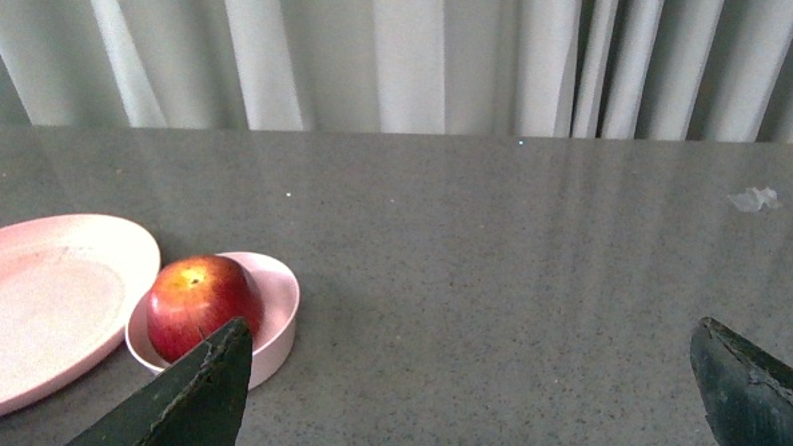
Operator: What about the apple, within 0.5 meters of the jaw tips? Answer yes or no.
Robot: Yes
